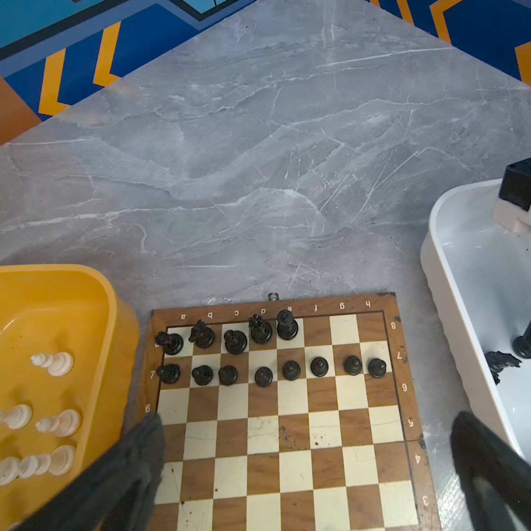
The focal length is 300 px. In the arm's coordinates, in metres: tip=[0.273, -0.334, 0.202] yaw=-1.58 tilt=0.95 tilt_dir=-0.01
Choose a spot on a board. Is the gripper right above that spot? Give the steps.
Board: pixel (295, 459)
Where the gripper would land: (306, 429)
Error right in the image: about -0.008 m
Error up in the image: about -0.019 m
Image right, in the arm's axes = (cos(yaw), sin(yaw)) = (cos(-1.58), sin(-1.58)) = (-0.009, -1.000)
Image up, in the arm's axes = (-sin(yaw), cos(yaw)) = (1.000, -0.009)
Move = error right * image right + error up * image up = -0.008 * (-0.009, -1.000) + (-0.019) * (1.000, -0.009) = (-0.019, 0.008) m
Target = tip + move = (0.273, -0.334) + (-0.019, 0.008) = (0.254, -0.326) m
Length of the move = sqrt((-0.019)^2 + 0.008^2) = 0.021 m
Lined up (within 0.02 m)? 0.021 >= 0.02, so no
